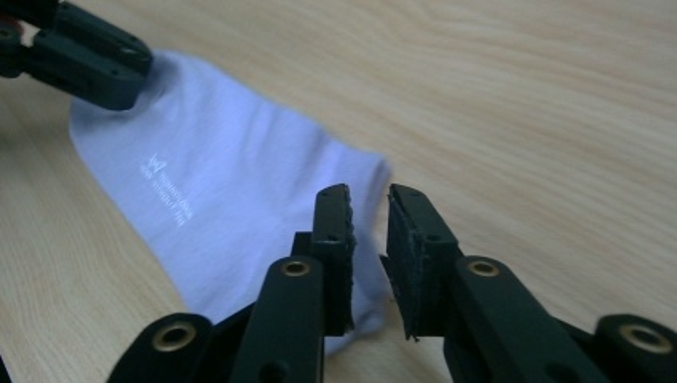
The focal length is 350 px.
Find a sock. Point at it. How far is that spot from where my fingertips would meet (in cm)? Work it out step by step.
Where the fingertips would meet: at (365, 211), depth ≈ 11.2 cm
Sock: at (213, 163), depth ≈ 16.0 cm
Ahead = object depth - fingertip depth = 16.0 - 11.2 = 4.8 cm
Right of the fingertips ≈ -6.6 cm
Down from the fingertips ≈ -1.9 cm
Distance = sqrt(ahead^2 + right^2 + down^2) = sqrt(4.8^2 + (-6.6)^2 + (-1.9)^2) = 8.4 cm
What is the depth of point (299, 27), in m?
0.207
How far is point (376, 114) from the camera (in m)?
0.164
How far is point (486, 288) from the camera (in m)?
0.063
